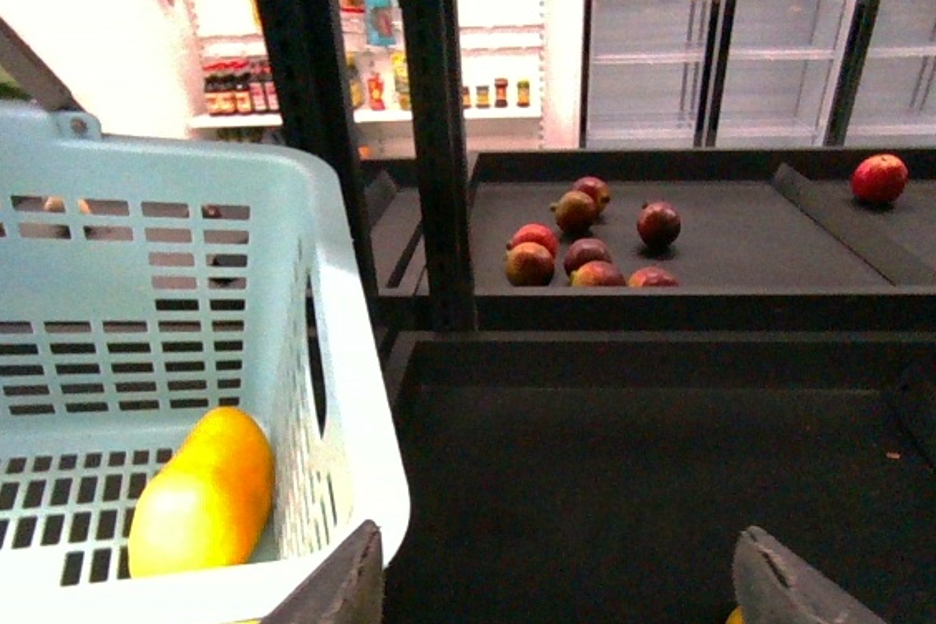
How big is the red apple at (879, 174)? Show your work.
Physical size ≈ 9.3 cm
Endpoints: (879, 155), (879, 204)
Size in pixels = 204 − 155 = 49 px
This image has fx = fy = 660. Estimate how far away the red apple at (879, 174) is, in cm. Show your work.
Depth = focal length × physical size ÷ size in pixels = 660 × 9.3 ÷ 49 = 125.3 cm
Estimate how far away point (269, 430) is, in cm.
43.3
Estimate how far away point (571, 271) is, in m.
1.05
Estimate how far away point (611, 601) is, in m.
0.58
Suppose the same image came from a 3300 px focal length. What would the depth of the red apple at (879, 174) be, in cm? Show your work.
Depth = focal length × physical size ÷ size in pixels = 3300 × 9.3 ÷ 49 = 626.3 cm
